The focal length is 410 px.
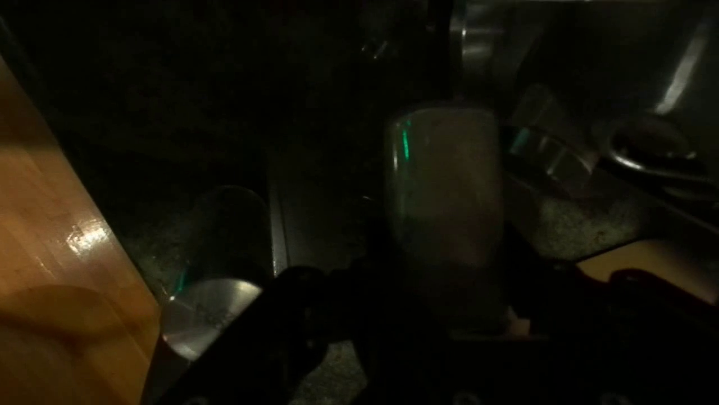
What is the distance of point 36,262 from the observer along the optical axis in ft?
3.712

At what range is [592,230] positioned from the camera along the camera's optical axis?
12.57 inches

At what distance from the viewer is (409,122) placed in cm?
14.2

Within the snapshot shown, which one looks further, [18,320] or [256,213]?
[18,320]

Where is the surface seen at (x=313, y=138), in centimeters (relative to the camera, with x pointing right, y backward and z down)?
(-2.7, -23.1, -3.7)

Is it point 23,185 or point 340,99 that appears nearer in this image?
point 340,99

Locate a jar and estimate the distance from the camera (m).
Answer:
[444,169], 0.138 m

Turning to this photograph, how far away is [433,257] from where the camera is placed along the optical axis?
136 millimetres

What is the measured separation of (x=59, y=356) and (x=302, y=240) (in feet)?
4.678

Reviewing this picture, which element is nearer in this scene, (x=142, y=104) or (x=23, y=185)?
(x=142, y=104)

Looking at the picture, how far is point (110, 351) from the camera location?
131.0 centimetres

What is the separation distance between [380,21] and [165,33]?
0.341 feet

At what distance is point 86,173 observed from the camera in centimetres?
21.1

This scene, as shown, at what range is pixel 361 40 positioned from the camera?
0.703 ft

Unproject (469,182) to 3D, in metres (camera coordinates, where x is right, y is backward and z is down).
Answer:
(0.036, -0.137, -0.007)

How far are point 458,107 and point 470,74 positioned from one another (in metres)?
0.082

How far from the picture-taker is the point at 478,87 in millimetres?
214

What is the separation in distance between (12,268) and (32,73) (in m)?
1.252
